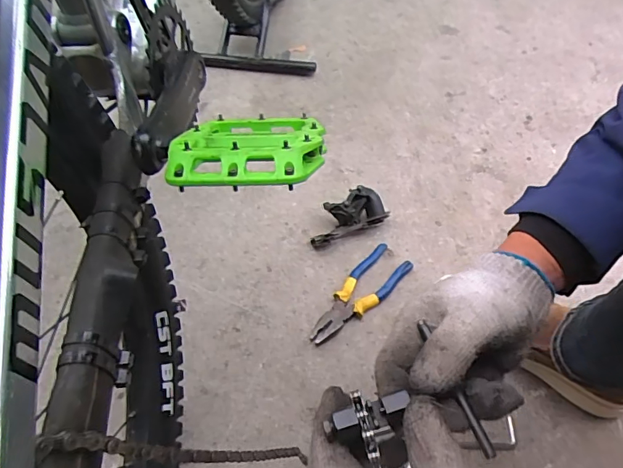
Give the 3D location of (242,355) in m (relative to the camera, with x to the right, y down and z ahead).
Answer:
(-0.097, 0.169, 0.625)

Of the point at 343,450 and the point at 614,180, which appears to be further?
the point at 614,180

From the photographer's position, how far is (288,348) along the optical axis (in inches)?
24.91

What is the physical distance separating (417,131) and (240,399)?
0.585 metres

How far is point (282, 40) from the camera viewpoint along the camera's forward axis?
1.039 meters

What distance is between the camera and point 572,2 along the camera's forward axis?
110.0 centimetres

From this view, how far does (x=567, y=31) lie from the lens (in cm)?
103.6

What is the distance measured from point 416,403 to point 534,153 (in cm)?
72.2

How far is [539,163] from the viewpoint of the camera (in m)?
0.834

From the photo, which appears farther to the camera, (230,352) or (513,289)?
(230,352)

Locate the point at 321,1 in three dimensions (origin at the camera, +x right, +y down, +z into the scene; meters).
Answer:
(0.024, -0.594, 1.149)

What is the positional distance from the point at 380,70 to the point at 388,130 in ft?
0.593

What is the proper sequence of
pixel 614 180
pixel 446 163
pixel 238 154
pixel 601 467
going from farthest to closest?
1. pixel 446 163
2. pixel 601 467
3. pixel 614 180
4. pixel 238 154

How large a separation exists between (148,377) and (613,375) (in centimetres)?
47.2

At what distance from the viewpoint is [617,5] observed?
43.54 inches

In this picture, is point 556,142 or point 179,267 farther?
point 556,142

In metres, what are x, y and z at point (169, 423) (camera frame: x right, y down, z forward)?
(-0.157, 0.211, 0.499)

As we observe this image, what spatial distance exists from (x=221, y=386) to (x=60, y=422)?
38.5 centimetres

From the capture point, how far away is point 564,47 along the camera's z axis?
39.83 inches

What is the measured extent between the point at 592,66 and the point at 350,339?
0.846 m

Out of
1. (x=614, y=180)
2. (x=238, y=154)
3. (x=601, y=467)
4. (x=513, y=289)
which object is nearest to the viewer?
(x=238, y=154)

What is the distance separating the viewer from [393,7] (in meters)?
1.120

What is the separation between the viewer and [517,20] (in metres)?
1.063
